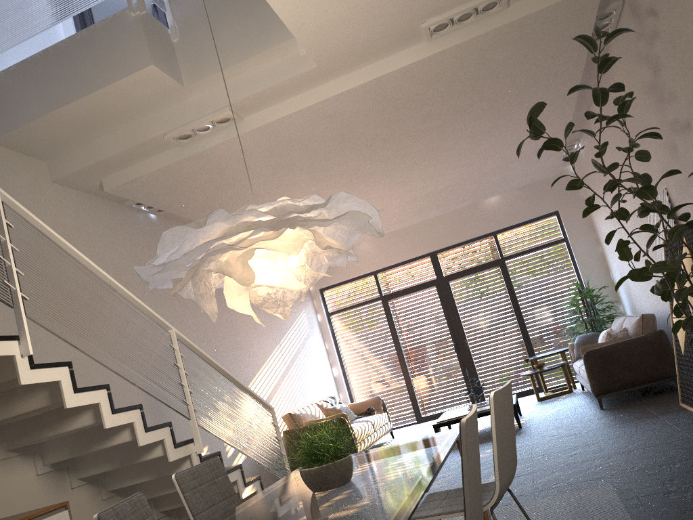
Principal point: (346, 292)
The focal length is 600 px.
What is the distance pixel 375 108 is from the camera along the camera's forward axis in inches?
216

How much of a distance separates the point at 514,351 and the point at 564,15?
22.0 ft

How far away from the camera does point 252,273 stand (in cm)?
238

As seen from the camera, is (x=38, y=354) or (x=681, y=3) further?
(x=38, y=354)

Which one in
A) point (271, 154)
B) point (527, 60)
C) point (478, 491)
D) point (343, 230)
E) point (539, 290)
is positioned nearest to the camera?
point (478, 491)

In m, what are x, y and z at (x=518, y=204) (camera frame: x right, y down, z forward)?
(3.00, -1.54, 10.48)

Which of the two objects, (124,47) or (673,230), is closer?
(673,230)

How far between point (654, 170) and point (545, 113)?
1.58m

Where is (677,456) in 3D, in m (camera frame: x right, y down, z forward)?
(2.29, 1.13, 4.15)

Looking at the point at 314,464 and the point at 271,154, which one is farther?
the point at 271,154

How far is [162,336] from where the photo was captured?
15.1 ft

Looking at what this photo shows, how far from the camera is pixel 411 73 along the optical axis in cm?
501

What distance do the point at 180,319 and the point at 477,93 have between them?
156 inches

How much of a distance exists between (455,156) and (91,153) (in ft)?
14.1

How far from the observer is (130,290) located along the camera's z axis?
6035 millimetres

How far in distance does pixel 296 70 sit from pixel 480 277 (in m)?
6.77

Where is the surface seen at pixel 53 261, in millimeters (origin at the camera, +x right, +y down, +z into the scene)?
(-1826, -195, 3737)

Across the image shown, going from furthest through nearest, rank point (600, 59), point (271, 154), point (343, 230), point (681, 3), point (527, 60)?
1. point (271, 154)
2. point (527, 60)
3. point (600, 59)
4. point (681, 3)
5. point (343, 230)

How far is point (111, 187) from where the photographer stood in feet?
18.3

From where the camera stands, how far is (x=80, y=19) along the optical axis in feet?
20.8

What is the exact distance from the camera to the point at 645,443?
475 cm

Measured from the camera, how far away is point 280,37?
4637mm

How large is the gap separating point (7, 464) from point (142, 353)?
1146 millimetres
